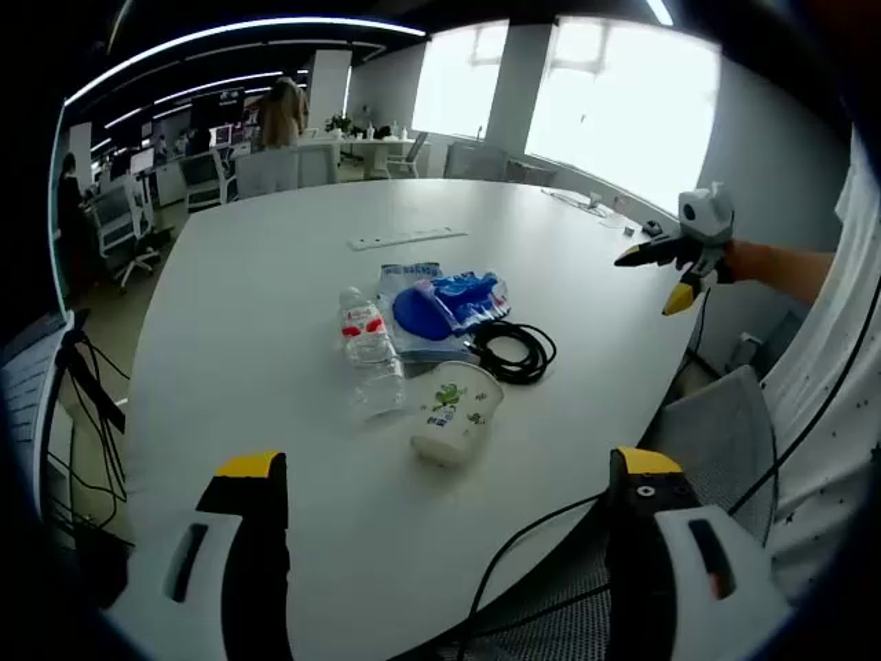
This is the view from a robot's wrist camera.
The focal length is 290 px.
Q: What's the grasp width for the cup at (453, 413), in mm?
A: about 69 millimeters
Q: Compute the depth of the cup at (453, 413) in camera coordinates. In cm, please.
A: about 23 centimeters
